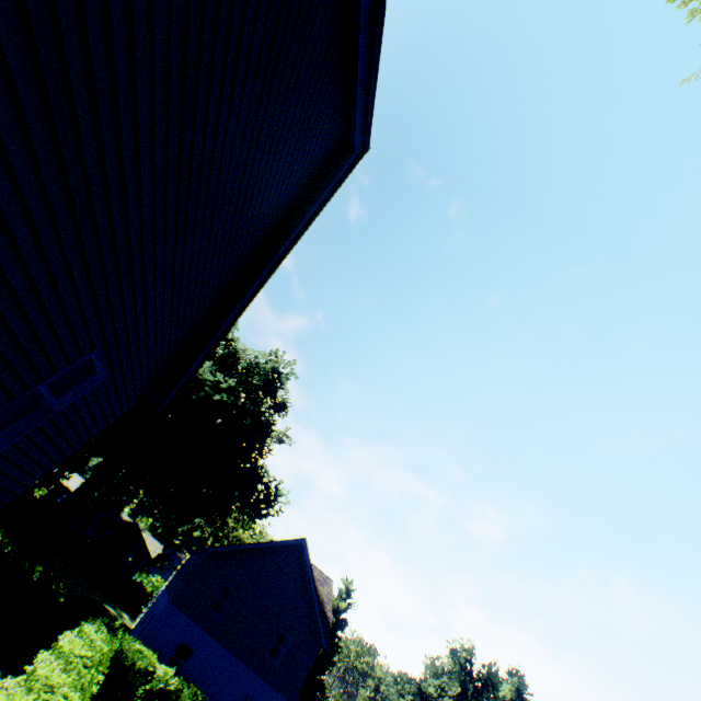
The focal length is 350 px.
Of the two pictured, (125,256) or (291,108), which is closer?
(125,256)

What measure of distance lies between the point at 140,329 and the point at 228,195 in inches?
97.6

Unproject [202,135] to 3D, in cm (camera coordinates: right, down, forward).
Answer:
(-155, -225, 366)

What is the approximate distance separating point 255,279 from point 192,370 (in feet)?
8.31

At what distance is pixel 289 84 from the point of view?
423cm

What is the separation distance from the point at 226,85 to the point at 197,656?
94.8 feet

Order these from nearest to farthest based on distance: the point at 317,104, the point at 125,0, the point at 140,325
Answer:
the point at 125,0, the point at 317,104, the point at 140,325

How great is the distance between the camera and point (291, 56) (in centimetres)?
392

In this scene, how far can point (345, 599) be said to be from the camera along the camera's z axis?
153ft

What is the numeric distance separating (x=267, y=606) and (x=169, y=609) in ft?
20.3

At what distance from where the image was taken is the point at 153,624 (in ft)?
69.4

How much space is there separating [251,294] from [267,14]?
15.1 ft

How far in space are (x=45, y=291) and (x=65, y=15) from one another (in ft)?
7.69

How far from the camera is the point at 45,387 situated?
6824 mm

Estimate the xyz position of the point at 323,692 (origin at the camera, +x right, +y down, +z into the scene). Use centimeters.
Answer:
(-306, 3903, 3997)

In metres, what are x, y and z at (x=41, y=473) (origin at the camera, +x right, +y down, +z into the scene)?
(-5.47, 2.18, 6.20)

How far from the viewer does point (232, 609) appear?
23094 mm

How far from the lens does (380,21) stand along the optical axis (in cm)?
391

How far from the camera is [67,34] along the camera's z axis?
2174 millimetres

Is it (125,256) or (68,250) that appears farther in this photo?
(125,256)

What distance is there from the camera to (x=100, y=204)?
3.24m

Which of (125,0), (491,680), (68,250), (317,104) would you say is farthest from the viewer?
(491,680)

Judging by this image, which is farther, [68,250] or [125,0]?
[68,250]
